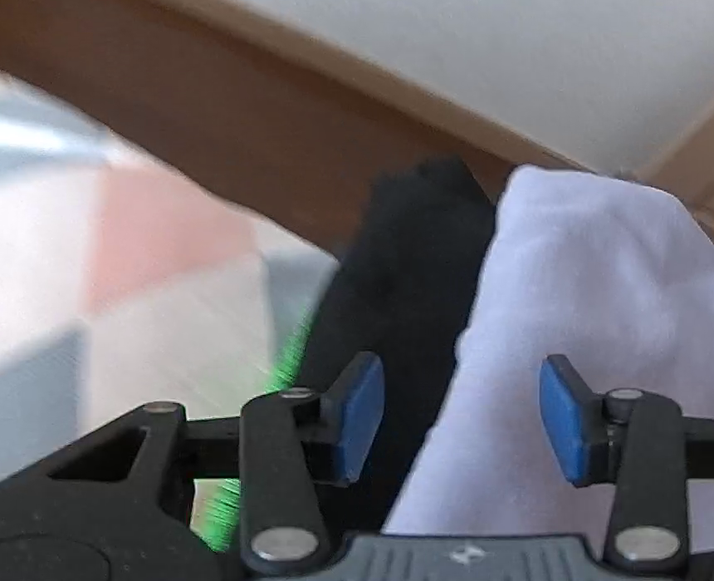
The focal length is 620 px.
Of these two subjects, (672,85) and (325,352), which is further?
(672,85)

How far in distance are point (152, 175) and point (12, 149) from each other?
0.108 metres

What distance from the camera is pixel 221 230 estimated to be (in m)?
0.419

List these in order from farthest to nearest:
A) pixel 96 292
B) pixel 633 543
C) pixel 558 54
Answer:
1. pixel 558 54
2. pixel 96 292
3. pixel 633 543

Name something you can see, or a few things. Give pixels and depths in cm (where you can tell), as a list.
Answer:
- folded pale lilac garment (644, 318)
- black garment (407, 285): 24.1 cm

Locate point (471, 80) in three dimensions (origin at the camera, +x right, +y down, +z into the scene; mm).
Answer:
(218, -409, 1141)

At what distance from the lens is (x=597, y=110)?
1080mm

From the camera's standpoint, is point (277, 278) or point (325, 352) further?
point (277, 278)

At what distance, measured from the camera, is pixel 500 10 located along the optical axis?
984mm

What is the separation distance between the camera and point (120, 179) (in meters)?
0.405

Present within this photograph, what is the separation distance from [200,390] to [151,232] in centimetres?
11.1

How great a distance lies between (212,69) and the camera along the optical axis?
1206 millimetres

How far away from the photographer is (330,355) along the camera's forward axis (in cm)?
22.7

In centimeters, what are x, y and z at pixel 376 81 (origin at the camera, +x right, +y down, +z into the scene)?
(3.3, -42.8, 122.7)

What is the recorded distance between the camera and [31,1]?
3.820 ft

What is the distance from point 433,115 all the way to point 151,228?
964mm

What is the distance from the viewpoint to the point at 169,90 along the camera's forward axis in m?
1.168

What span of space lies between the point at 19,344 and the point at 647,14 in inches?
39.16
